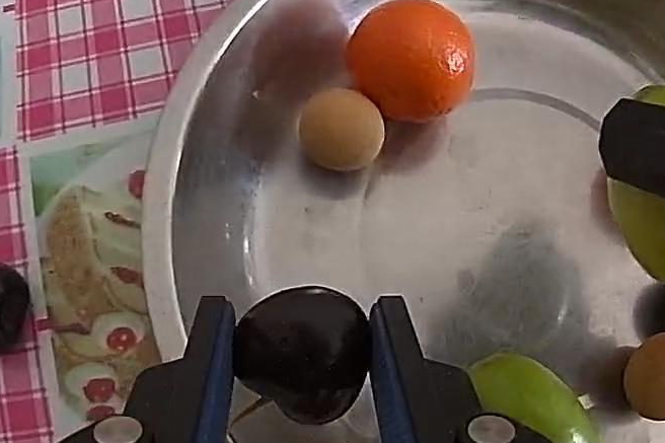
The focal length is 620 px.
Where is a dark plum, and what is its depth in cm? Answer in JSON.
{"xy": [300, 349], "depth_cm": 11.2}
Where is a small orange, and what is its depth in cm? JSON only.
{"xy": [408, 52], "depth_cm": 18.0}
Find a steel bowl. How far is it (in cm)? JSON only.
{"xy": [481, 212], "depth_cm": 19.4}
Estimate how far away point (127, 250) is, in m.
0.184
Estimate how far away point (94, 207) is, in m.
0.189
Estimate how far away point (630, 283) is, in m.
0.184
